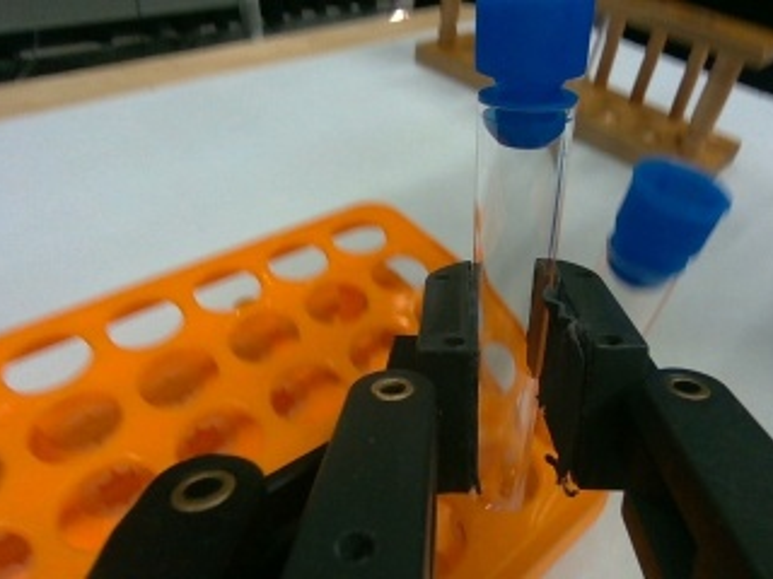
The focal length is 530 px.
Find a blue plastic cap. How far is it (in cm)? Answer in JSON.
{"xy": [675, 208], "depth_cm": 8.2}
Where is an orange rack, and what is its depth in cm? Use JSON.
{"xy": [208, 363], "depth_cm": 13.4}
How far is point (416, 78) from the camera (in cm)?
39.3
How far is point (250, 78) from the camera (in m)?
0.365
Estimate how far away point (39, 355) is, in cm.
13.9
